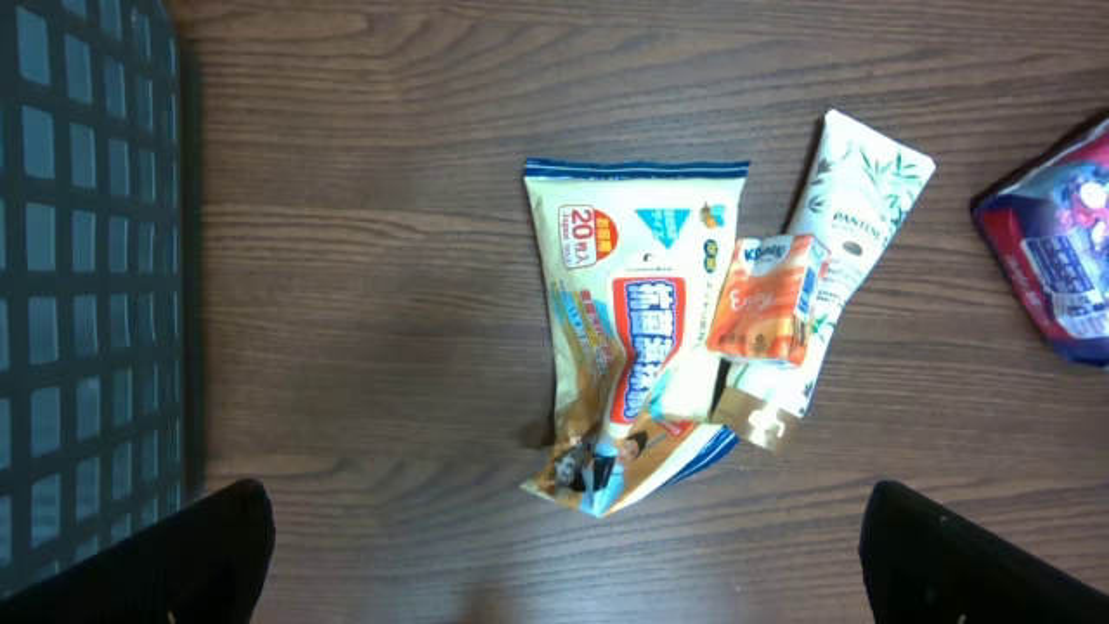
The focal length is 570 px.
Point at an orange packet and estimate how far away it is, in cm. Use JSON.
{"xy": [759, 330], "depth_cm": 32.9}
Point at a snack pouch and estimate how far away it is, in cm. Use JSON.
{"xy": [633, 217], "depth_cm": 32.8}
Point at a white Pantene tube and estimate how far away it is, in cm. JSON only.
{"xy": [869, 175], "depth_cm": 34.2}
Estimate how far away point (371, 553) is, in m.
0.370
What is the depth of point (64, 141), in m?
0.228
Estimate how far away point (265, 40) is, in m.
0.352
